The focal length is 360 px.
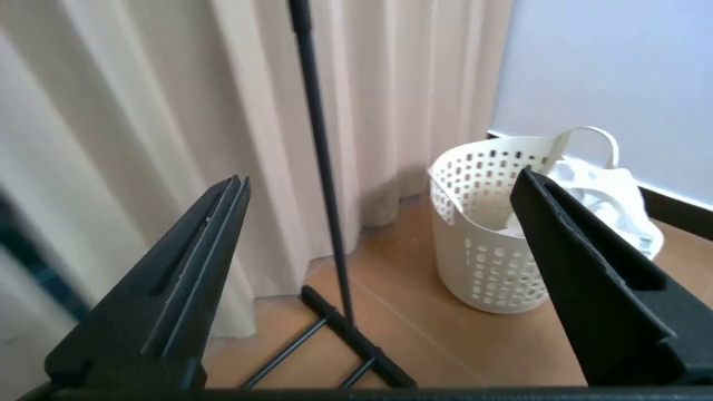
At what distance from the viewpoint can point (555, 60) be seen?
3.841 ft

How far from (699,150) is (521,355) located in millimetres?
775

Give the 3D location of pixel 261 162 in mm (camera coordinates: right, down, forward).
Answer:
(-186, -77, 743)

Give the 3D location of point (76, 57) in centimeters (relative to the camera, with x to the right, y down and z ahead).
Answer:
(-35.8, -18.5, 47.0)

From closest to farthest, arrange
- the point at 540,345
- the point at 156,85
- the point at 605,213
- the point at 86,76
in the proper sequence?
the point at 86,76, the point at 156,85, the point at 605,213, the point at 540,345

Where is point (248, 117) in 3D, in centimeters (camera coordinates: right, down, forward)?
(-19.3, -15.4, 67.9)

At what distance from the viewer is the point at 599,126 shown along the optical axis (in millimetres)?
1166

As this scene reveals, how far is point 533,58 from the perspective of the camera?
122.0 cm

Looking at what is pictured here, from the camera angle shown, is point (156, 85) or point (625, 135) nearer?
point (156, 85)

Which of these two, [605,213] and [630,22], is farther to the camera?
[630,22]

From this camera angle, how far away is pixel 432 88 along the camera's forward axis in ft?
3.700

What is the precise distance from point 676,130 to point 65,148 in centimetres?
143.9

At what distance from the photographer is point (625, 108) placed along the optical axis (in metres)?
1.092

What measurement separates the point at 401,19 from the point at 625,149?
83.9 cm

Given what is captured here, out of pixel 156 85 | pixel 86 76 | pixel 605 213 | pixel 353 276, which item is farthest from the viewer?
pixel 353 276

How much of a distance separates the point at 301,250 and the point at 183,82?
1.813ft

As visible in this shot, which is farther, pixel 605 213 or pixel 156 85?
pixel 605 213

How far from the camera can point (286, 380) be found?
0.872 m

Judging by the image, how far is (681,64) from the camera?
0.955m

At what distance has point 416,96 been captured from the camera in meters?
1.070

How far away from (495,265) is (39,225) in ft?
2.659

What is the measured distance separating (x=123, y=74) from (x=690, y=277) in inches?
55.23

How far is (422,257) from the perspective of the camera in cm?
113.3
